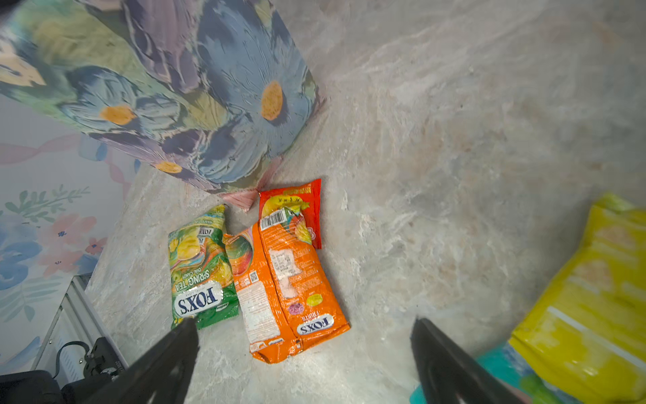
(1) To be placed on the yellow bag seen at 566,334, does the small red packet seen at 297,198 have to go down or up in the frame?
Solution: Down
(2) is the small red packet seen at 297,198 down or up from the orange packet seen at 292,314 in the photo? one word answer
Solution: Up
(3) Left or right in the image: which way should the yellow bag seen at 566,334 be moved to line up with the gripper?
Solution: Left
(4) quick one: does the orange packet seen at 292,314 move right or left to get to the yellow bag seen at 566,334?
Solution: Right
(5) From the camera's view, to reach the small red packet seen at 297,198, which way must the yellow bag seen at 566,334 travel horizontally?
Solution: Left
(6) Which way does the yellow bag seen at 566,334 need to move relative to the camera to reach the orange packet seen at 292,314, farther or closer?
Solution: Farther
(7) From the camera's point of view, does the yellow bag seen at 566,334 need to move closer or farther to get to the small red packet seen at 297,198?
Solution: Farther
